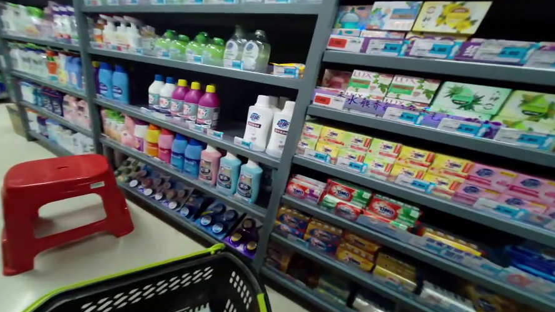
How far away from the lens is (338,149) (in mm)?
528

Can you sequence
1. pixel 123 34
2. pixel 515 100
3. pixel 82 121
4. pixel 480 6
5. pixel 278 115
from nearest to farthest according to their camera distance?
pixel 480 6 → pixel 515 100 → pixel 278 115 → pixel 123 34 → pixel 82 121

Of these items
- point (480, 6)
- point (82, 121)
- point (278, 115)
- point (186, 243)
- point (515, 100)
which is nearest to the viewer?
point (480, 6)

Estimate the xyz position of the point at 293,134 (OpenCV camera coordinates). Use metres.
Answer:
(0.046, -0.082, 0.543)

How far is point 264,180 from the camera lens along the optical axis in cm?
89.7

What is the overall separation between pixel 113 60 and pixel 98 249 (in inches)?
50.38

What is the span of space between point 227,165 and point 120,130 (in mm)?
754

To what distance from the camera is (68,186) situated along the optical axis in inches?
36.37

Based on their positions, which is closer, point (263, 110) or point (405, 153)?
point (405, 153)

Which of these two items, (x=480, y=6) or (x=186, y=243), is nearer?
(x=480, y=6)

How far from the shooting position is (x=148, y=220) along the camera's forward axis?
1.224 metres

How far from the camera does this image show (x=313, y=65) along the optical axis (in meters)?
0.419

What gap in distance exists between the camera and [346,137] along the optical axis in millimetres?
505

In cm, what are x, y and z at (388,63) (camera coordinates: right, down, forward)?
(23.9, -26.4, 36.2)

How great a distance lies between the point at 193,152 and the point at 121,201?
0.587 meters

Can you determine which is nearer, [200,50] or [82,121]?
[200,50]

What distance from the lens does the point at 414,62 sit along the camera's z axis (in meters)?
0.342

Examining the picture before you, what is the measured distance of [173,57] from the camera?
2.150 feet

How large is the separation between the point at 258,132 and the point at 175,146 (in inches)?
18.49

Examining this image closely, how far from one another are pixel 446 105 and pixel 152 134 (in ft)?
3.683

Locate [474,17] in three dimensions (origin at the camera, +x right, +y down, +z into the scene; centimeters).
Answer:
(34.5, -31.9, 25.8)

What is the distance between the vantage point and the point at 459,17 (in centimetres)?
26.5

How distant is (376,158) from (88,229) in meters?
1.338
